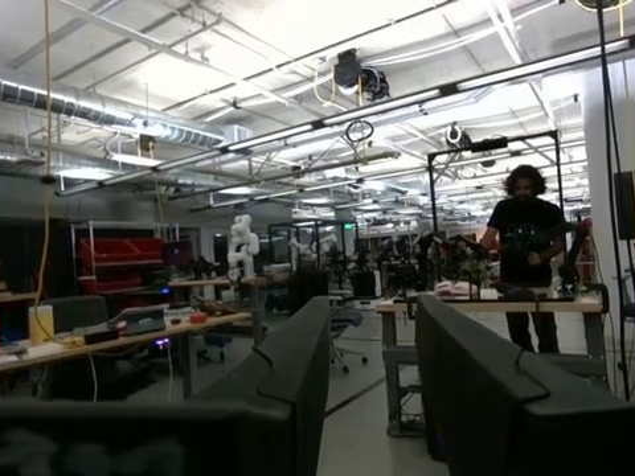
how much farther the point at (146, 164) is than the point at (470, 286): 2.50 m
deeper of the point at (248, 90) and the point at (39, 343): the point at (248, 90)
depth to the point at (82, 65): 3.50 m
